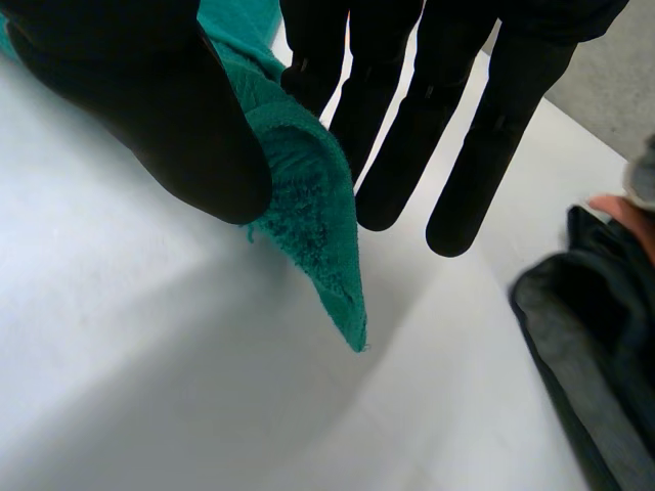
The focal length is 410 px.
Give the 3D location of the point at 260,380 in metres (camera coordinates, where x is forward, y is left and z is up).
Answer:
(0.149, 0.023, -0.051)

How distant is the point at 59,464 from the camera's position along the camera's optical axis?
4.45 inches

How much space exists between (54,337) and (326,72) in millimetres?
125

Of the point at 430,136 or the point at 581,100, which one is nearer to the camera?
the point at 430,136

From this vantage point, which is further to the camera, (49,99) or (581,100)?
(581,100)

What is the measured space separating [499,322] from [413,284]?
55 mm

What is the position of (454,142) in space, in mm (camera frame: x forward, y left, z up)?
(338, -110, 84)

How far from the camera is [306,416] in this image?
14.8cm

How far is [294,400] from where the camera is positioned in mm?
149

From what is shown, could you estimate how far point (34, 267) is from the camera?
140mm

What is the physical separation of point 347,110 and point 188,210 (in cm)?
8.6

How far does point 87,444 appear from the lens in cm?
11.8

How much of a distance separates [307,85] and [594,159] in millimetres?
454

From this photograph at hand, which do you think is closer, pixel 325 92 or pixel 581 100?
pixel 325 92

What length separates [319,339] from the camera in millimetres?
168

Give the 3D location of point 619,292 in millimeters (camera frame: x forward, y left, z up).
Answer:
(227, -168, -28)

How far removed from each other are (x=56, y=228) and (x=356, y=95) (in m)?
0.12

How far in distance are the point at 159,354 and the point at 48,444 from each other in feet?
0.13

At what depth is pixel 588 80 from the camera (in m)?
0.51

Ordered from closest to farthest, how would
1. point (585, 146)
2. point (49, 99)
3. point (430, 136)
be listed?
point (430, 136) < point (49, 99) < point (585, 146)

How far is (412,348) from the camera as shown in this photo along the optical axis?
185 mm

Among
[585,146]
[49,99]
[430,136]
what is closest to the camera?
[430,136]

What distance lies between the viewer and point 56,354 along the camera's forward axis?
12.8 centimetres
